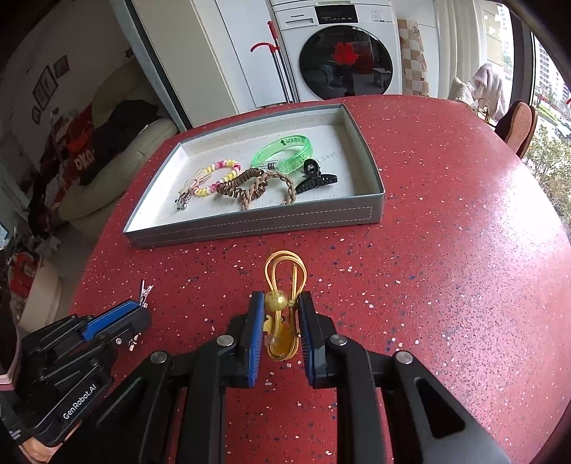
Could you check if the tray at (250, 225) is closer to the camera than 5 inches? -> no
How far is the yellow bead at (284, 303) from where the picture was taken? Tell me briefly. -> The depth is 4.6 inches.
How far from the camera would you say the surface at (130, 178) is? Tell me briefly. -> It's about 31.2 inches away.
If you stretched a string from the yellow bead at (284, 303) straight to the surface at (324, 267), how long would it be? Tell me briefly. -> About 2.7 inches apart.
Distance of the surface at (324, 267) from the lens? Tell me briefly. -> 6.9 inches or so.
